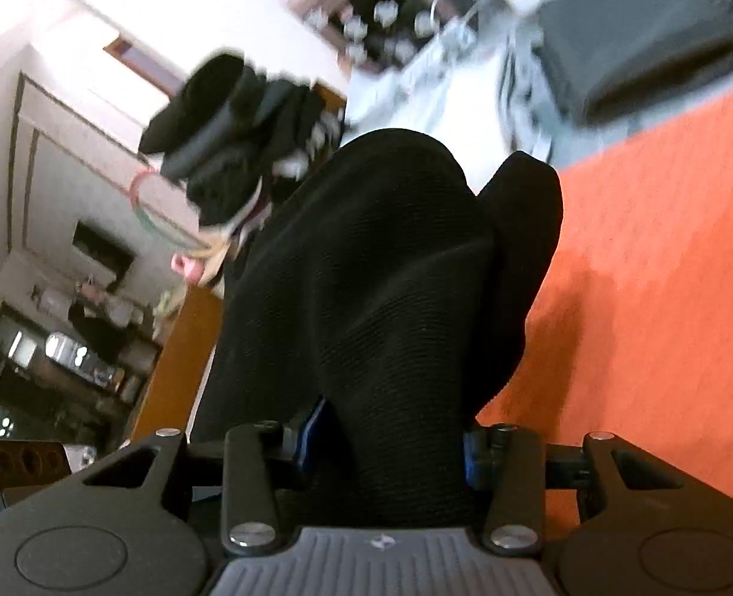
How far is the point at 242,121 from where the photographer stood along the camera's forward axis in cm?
55.2

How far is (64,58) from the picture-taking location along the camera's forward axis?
2112mm

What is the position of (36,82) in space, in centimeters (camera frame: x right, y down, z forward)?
(-234.4, -151.0, 222.1)

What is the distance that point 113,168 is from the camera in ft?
9.24

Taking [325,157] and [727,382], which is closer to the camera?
[727,382]

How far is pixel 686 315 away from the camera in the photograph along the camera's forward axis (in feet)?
0.78

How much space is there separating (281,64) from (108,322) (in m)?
4.23

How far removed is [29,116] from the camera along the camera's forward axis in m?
2.47

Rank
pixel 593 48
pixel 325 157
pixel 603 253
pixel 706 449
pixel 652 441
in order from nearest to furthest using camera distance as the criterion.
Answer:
pixel 706 449
pixel 652 441
pixel 603 253
pixel 593 48
pixel 325 157

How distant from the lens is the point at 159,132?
585mm

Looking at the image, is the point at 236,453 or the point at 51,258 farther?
the point at 51,258

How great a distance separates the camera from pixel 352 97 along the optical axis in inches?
32.00

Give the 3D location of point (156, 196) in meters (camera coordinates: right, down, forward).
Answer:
(-1.558, -0.744, 2.982)

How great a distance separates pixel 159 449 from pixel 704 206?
354mm

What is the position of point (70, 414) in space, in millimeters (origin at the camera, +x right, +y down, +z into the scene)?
(-3502, 1359, 4282)

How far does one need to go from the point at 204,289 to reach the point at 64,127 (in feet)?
9.31

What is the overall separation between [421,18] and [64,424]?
5361 mm

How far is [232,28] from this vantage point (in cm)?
106.2

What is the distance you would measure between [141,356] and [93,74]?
11.541ft

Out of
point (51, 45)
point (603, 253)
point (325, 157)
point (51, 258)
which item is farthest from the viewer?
point (51, 258)

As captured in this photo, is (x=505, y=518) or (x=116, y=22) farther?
(x=116, y=22)

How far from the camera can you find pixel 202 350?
81.5 cm

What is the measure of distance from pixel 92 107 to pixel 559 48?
9.891 feet
